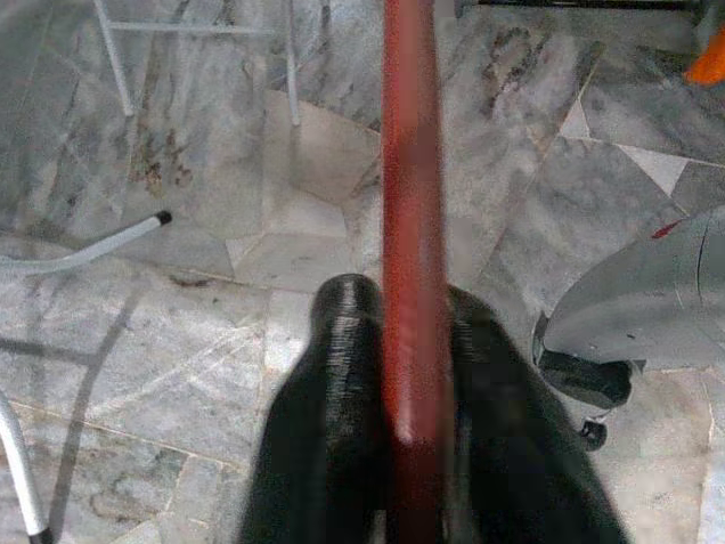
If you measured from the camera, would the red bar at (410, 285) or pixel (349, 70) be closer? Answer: the red bar at (410, 285)
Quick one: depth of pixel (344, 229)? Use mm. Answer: Close to 930 mm.
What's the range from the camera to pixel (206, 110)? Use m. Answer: That's 1.09 m.
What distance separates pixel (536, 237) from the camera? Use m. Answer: Looks like 0.90 m.
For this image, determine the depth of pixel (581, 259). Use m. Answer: Its depth is about 0.88 m.
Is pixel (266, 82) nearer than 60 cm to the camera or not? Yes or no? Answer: no
